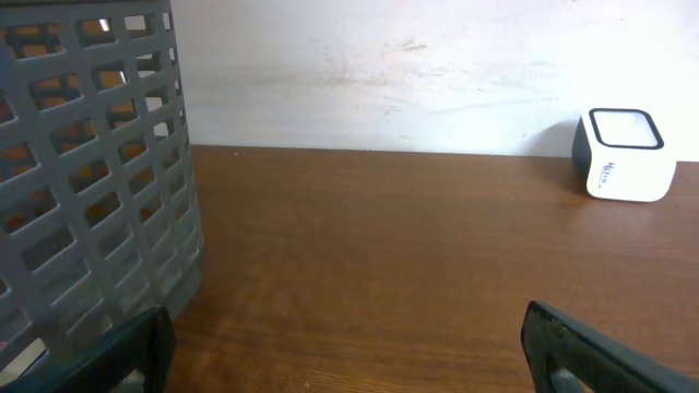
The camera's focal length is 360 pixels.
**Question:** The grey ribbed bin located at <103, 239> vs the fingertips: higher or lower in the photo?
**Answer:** higher

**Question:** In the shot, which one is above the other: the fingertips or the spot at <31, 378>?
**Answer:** the fingertips

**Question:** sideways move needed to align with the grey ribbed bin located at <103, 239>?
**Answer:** left 14.6cm

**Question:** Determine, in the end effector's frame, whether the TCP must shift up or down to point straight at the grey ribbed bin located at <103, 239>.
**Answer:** down

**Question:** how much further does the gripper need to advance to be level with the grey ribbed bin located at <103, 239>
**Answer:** 10.4cm

